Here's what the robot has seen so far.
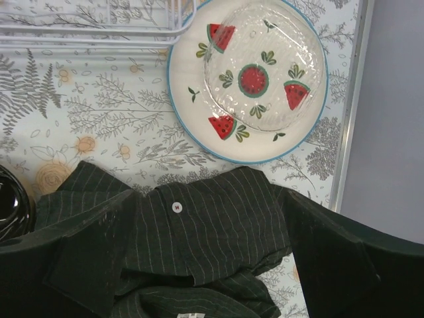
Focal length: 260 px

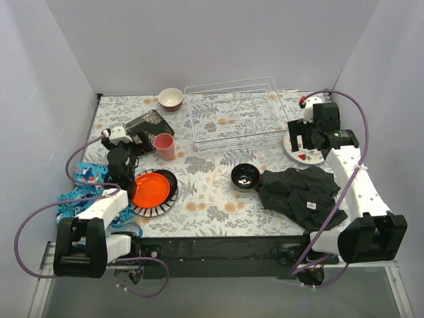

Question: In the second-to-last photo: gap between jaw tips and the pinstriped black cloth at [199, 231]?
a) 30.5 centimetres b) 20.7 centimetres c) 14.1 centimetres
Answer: c

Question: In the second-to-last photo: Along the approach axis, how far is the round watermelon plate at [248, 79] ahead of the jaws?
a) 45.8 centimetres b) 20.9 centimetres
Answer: b

